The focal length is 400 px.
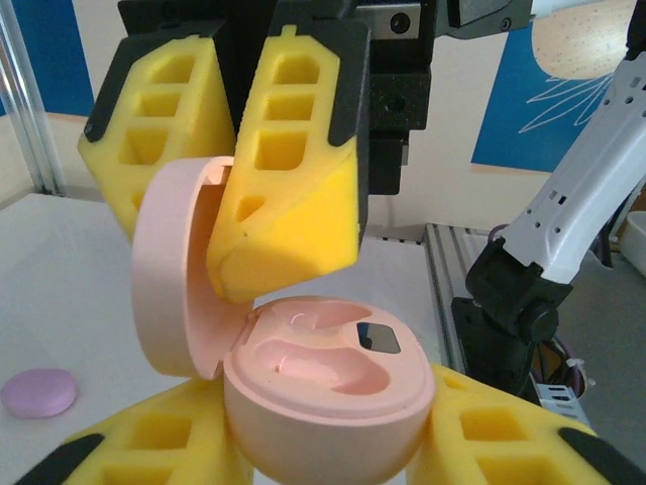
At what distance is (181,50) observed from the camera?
0.10m

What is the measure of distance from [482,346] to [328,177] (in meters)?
0.42

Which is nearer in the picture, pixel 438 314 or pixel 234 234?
pixel 234 234

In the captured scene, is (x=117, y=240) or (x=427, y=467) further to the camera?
(x=117, y=240)

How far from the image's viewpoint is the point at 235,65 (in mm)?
119

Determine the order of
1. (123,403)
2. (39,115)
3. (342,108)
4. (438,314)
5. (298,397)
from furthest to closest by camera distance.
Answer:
(39,115)
(438,314)
(123,403)
(342,108)
(298,397)

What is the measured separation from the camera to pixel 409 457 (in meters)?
0.07

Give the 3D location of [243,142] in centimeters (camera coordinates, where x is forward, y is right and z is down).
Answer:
(8.1, -1.6, -2.0)

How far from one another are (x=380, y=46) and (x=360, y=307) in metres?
0.08

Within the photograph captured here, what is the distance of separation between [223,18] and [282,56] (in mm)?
36

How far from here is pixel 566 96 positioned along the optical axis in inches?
23.35

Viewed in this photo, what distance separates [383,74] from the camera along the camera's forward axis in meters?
0.12

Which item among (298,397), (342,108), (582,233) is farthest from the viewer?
(582,233)

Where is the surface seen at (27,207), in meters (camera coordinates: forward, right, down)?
(0.666, -0.502, -0.058)

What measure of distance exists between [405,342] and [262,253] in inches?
1.37

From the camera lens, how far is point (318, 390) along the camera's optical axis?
0.06 m

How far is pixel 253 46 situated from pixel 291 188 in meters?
0.07

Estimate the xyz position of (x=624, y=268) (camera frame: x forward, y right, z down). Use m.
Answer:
(0.660, 0.505, 0.044)

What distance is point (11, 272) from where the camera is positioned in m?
0.53

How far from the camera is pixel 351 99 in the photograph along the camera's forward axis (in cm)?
8.3

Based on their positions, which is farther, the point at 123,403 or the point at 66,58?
the point at 66,58

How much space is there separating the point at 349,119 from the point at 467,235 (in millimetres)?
674

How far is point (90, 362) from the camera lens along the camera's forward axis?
1.378ft
